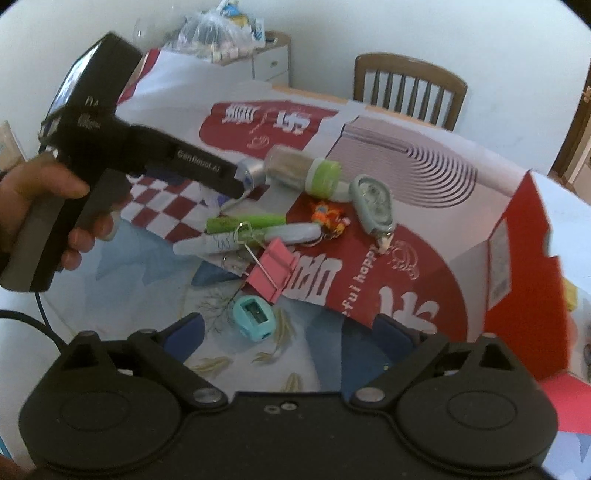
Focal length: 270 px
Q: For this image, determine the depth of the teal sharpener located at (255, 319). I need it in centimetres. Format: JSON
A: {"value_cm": 20.6}
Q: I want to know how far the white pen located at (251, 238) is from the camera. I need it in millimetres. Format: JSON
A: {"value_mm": 252}
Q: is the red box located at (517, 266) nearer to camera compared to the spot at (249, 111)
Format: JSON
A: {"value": true}
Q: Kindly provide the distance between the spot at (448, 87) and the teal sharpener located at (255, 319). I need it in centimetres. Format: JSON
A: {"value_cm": 109.9}
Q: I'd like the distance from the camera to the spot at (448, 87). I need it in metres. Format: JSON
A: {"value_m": 0.783}
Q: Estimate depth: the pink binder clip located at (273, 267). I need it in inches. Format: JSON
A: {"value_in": 9.2}
